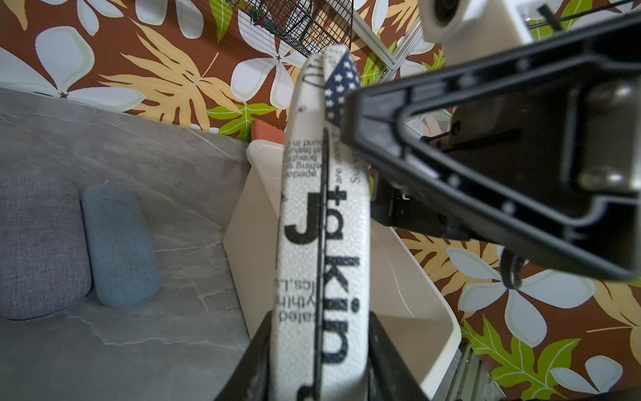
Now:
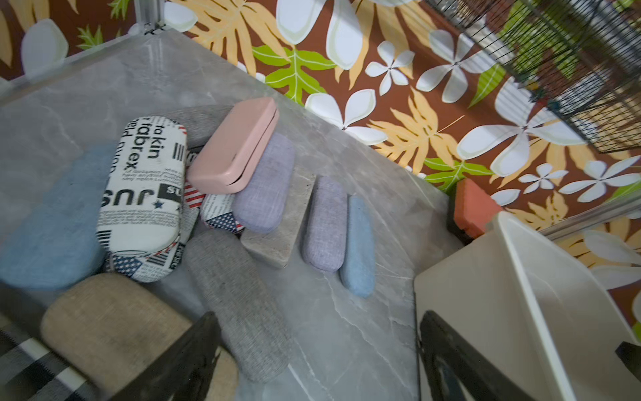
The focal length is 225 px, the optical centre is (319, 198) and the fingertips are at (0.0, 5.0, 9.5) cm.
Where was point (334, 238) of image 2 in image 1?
[53, 260]
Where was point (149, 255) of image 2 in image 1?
out of view
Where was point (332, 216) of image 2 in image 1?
[42, 231]
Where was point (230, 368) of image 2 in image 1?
out of view
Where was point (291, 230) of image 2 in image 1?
out of view
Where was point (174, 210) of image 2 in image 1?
out of view
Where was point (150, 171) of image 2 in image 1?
out of view
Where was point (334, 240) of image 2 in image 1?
[54, 263]
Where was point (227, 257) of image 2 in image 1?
out of view
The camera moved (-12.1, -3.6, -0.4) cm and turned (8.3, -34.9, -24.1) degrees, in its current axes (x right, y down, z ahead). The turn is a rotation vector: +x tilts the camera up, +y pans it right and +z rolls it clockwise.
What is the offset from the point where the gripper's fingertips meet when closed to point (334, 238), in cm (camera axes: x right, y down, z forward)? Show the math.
Same point in image 1: (53, 260)
Lens distortion: small
Corrected for the turn = (53, 260) rotated by (-8.3, 34.9, 24.1) degrees = (249, 213)
Parallax in x = 249 - 334 = -85 px
Pixels from centre = 249 - 319 = -70 px
Depth = (focal length · move right - pixels from centre · move ahead) / parallax = (225 · (-12.1) - (-70) · (-0.4)) / (-85) = (-2722.5 - 28) / (-85) = -2750.5 / (-85) = 32.4 cm
Right of the camera ≈ 2.2 cm
Down from the camera ≈ 5.4 cm
From the fingertips = (right, down, depth) - fingertips = (2.2, 5.4, 32.4) - (0.0, 5.0, 9.5) = (2.2, 0.4, 22.9) cm
Would closing now pinch that exact spot? no
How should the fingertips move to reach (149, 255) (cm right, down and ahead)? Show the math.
Same point in image 1: out of view, so can't triangulate
Estimated depth ≈ 20.3 cm
Right of the camera ≈ -15.4 cm
Down from the camera ≈ 4.8 cm
From the fingertips = (right, down, depth) - fingertips = (-15.4, 4.8, 20.3) - (0.0, 5.0, 9.5) = (-15.4, -0.2, 10.8) cm
Would closing now pinch that exact spot? no
